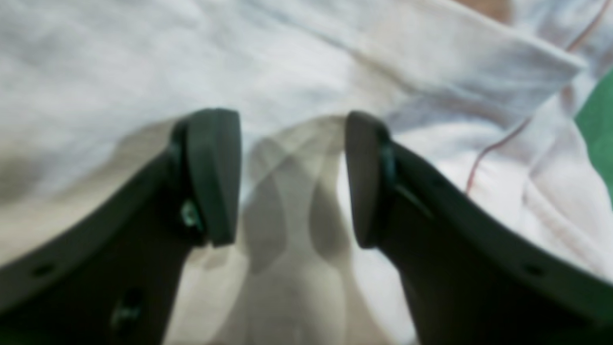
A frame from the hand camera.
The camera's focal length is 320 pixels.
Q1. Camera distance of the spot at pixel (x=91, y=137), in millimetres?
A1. 115

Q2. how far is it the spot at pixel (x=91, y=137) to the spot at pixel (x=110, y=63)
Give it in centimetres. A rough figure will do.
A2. 3

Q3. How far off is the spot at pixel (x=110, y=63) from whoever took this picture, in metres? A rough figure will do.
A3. 0.11

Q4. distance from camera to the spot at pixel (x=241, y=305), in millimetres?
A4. 128

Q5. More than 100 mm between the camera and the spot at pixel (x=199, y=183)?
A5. no

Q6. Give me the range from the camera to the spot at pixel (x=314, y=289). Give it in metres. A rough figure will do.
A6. 0.13

